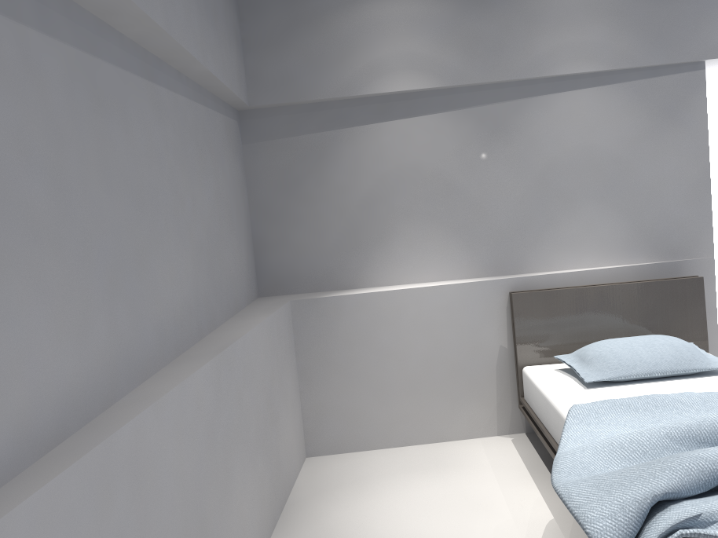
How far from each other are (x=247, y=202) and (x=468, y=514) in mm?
2115

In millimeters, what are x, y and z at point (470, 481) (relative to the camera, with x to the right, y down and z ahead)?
(543, 1034, 3393)

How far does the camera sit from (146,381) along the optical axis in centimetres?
214

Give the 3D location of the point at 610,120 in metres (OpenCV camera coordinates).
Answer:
(1.42, -0.84, 3.98)

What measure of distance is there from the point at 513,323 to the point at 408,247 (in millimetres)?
738

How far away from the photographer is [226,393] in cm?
253

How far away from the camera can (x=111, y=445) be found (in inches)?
63.3

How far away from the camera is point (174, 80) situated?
2767mm

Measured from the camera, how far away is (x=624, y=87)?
13.0 ft

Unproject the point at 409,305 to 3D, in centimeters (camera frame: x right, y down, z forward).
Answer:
(28, 20, 390)

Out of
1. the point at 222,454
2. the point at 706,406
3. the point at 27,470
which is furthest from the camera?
the point at 706,406

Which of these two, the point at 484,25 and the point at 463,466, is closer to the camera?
the point at 463,466

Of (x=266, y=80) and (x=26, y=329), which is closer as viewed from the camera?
(x=26, y=329)

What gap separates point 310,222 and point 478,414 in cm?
147

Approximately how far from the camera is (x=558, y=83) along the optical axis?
3966 millimetres

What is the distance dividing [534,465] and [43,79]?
288cm

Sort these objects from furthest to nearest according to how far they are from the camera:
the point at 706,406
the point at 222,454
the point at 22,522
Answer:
the point at 706,406
the point at 222,454
the point at 22,522

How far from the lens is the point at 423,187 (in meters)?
4.05

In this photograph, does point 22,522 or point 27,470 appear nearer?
point 22,522

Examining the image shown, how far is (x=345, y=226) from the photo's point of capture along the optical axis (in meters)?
4.08

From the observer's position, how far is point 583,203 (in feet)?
13.2

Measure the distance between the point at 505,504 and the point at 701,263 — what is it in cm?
192

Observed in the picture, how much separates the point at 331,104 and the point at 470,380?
177 cm
